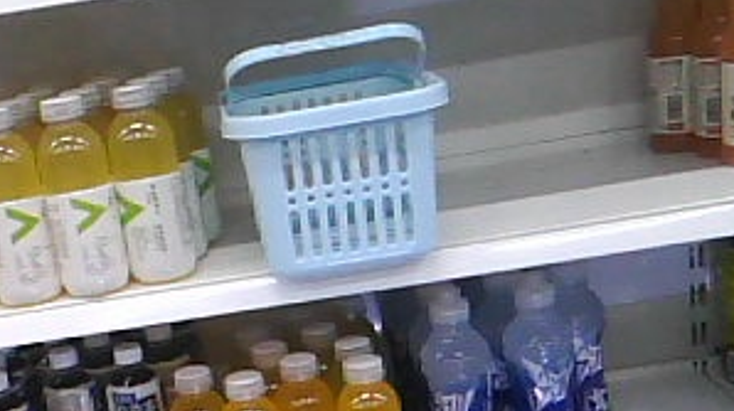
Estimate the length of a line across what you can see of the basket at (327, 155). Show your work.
Physical span ≈ 16.0 cm
Endpoints: (247, 170), (431, 136)
Apparent span = √((431 - 247)² + (170 - 136)²) = 187 px
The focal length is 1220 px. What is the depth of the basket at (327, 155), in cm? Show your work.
Depth = focal length × physical span / apparent span = 1220 × 16.0 / 187 = 104.4 cm
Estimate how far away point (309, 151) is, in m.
1.041
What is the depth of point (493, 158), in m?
1.436
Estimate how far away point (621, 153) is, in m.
1.363
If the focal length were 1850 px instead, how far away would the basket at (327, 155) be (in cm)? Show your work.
Depth = focal length × physical span / apparent span = 1850 × 16.0 / 187 = 158.3 cm
